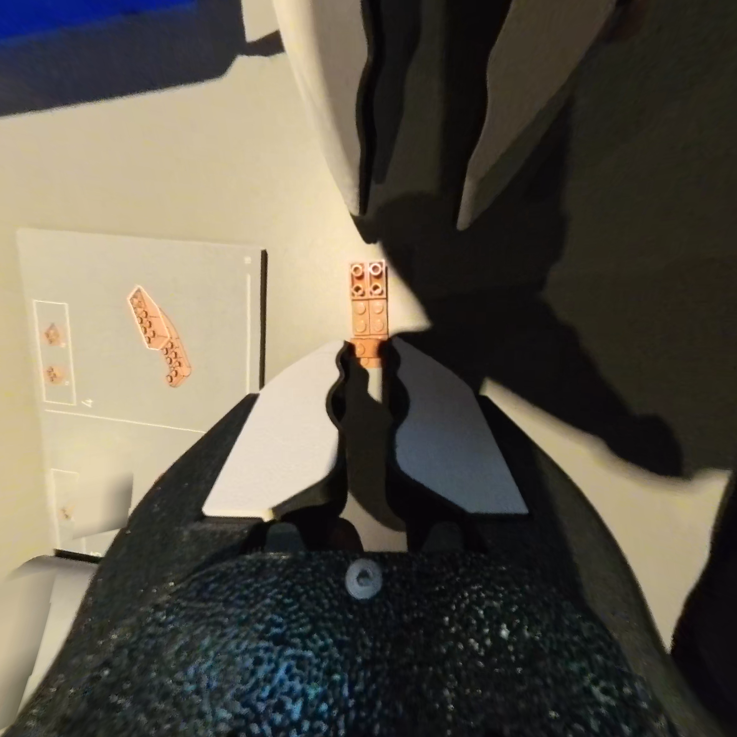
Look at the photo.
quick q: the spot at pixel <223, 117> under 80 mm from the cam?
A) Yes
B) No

B

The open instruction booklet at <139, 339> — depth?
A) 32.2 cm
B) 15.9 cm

B

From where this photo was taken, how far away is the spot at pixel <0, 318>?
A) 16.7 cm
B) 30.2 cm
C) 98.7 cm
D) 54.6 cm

A

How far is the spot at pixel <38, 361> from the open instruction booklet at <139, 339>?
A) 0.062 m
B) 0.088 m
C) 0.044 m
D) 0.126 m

A

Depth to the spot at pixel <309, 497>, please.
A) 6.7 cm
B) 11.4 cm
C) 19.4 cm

A

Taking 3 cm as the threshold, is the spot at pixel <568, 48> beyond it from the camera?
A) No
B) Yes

B

